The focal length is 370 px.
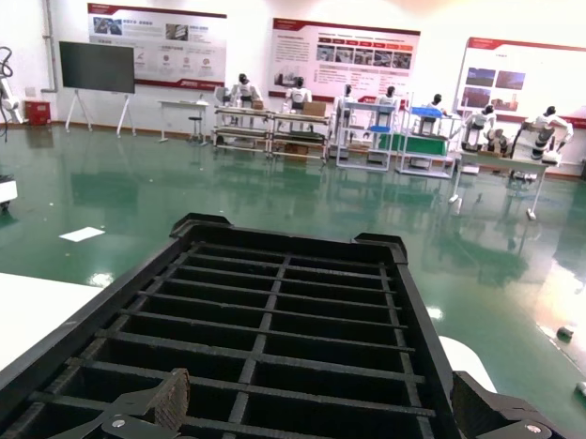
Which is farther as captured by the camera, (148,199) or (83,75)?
(83,75)

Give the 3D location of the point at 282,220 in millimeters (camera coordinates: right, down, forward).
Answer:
(-96, 13, 3332)

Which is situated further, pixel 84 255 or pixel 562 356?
pixel 84 255

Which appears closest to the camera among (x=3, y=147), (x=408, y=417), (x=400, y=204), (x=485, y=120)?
(x=408, y=417)

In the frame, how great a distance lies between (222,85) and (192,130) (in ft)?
3.14

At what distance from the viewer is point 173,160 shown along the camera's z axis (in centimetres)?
529.7

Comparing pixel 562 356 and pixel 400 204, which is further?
pixel 400 204

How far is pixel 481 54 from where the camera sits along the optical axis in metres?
5.86

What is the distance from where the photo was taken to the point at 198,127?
6.64 m

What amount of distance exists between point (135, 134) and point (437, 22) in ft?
18.33

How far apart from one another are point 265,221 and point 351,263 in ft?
8.99

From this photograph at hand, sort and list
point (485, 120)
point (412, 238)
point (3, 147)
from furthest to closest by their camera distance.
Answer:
point (485, 120) > point (3, 147) > point (412, 238)

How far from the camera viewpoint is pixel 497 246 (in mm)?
3261

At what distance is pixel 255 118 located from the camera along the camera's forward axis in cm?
631.9

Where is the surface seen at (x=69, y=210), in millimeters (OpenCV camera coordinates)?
(-1850, -74, 3053)

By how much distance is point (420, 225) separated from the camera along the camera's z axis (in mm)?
3590

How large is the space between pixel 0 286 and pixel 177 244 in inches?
14.55

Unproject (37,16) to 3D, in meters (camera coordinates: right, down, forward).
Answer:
(-4.361, -3.467, 6.290)

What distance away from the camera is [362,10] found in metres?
6.06

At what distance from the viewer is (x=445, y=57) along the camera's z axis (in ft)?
19.88

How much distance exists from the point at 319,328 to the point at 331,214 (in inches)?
129.30

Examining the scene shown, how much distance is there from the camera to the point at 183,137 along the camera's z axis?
6.84m

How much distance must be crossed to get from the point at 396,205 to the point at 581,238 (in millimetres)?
1887
